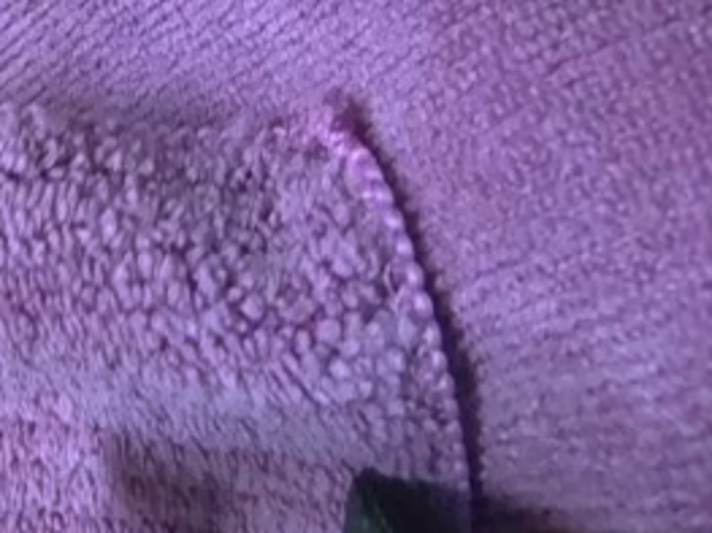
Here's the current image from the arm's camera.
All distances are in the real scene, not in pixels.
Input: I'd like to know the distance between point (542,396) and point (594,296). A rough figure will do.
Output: about 1 centimeter
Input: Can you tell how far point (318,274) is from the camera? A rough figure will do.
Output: about 9 centimeters
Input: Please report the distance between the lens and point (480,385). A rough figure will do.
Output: about 9 centimeters
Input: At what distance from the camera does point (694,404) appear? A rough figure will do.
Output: about 9 centimeters
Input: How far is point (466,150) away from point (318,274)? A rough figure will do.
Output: about 2 centimeters
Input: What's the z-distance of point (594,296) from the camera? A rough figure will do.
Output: about 9 centimeters
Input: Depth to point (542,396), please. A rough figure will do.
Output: about 9 centimeters
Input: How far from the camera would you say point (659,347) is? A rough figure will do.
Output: about 9 centimeters
